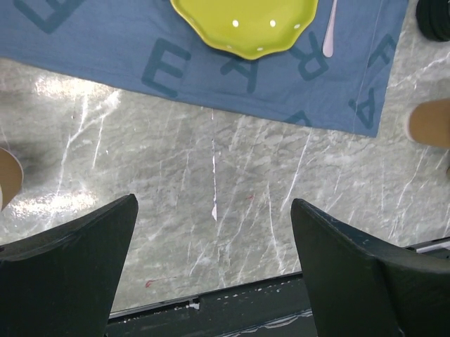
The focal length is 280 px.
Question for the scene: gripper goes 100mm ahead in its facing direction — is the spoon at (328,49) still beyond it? yep
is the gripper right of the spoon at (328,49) nope
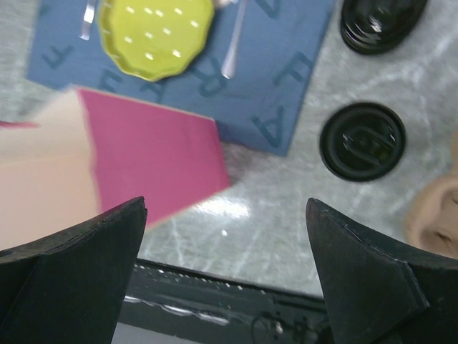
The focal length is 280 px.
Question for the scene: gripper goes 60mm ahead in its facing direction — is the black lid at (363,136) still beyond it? yep
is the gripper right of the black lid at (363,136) nope
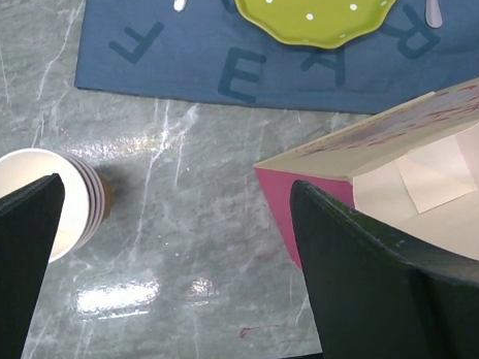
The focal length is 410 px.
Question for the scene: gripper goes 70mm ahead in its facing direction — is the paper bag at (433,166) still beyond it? yep
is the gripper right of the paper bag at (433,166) nope
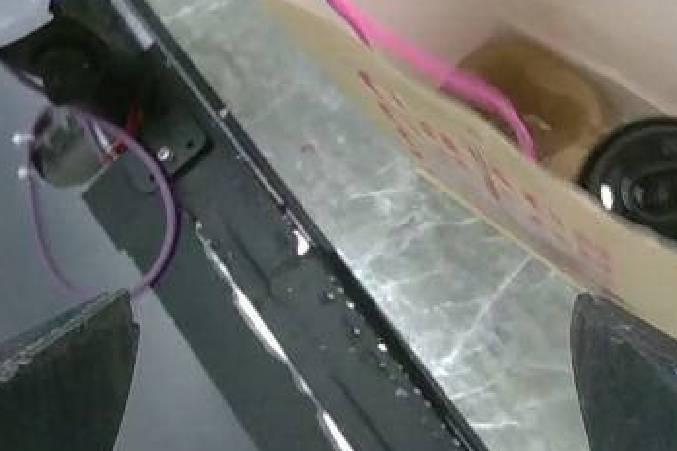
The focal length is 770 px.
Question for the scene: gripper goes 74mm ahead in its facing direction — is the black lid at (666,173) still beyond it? yep
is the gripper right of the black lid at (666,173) nope
